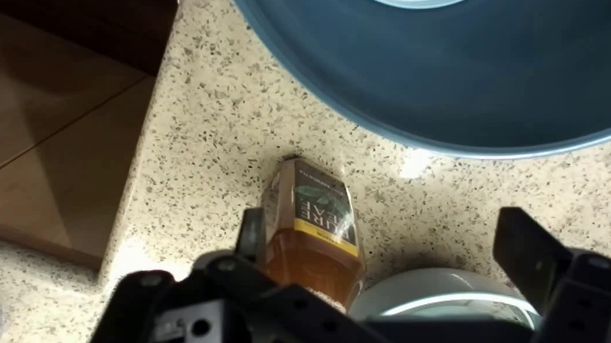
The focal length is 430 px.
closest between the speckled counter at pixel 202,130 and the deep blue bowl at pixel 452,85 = the deep blue bowl
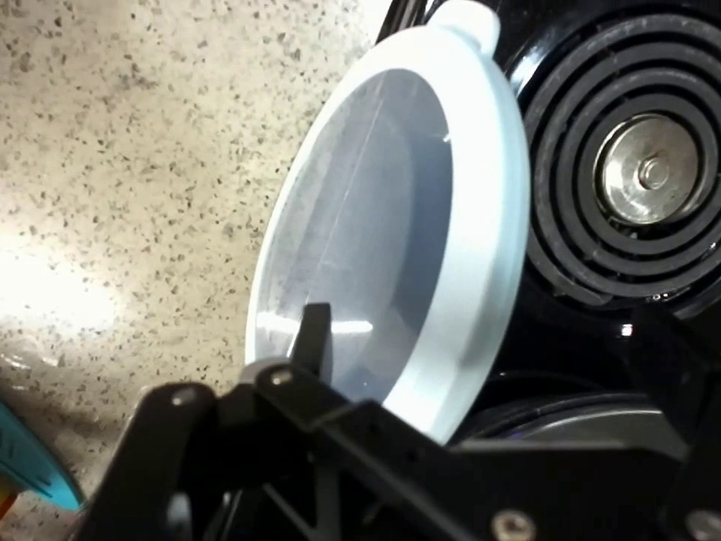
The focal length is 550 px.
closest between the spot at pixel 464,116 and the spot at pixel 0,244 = the spot at pixel 464,116
